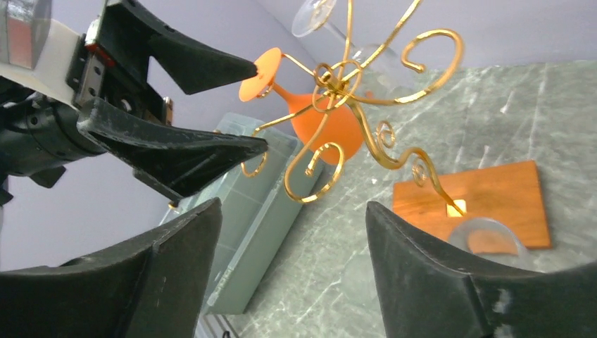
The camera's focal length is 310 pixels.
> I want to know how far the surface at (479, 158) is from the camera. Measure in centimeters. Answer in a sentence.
In this image, the depth of the surface at (479, 158) is roughly 49.1 centimeters.
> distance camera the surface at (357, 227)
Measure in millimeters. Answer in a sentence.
The camera is separated from the surface at (357, 227) by 591 millimeters.
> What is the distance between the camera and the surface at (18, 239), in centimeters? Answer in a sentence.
The surface at (18, 239) sits 58.3 centimeters from the camera.
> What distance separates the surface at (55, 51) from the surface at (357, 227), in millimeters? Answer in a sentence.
The direct distance between the surface at (55, 51) and the surface at (357, 227) works out to 516 millimeters.
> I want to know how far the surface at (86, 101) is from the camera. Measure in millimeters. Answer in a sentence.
From the lens, the surface at (86, 101) is about 178 millimeters away.
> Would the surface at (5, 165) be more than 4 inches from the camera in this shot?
yes
